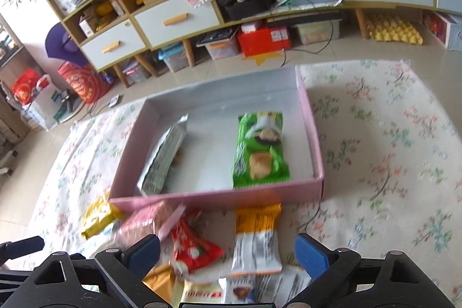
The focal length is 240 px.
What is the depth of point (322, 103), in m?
0.293
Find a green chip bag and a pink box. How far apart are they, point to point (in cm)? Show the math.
Green chip bag: at (259, 157), depth ≈ 22.1 cm
Pink box: at (214, 105), depth ≈ 35.2 cm
Difference in the image plane ≈ 10.2 cm
Depth difference = 35.2 - 22.1 = 13.1 cm
Straight-line distance = √(difference in the image plane² + depth difference²) = √(10.2² + 13.1²) = 16.6 cm
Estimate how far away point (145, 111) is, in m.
0.344
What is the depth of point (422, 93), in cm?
24.8
